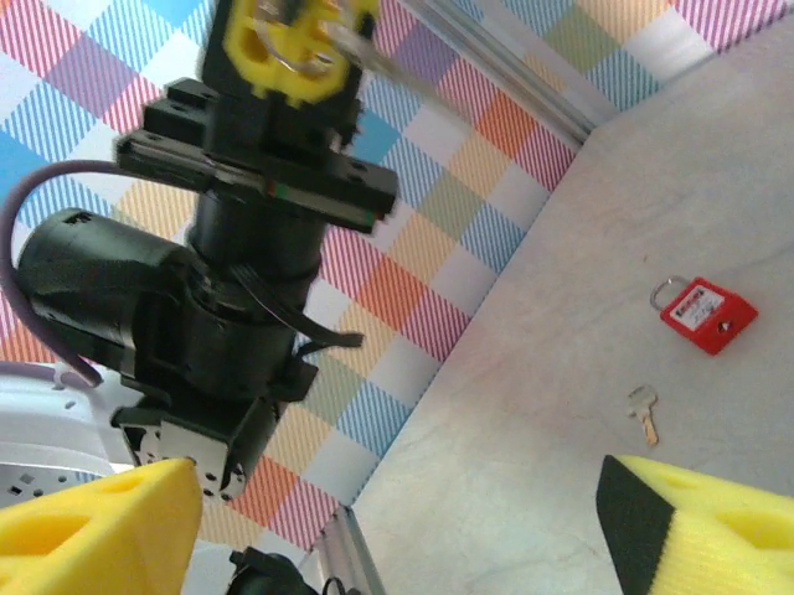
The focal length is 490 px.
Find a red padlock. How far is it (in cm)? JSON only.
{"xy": [707, 312], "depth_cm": 30.9}
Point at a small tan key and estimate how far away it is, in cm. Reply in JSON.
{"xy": [643, 397], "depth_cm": 34.1}
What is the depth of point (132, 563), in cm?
7.1
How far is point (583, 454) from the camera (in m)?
0.36
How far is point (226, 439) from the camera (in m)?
0.23
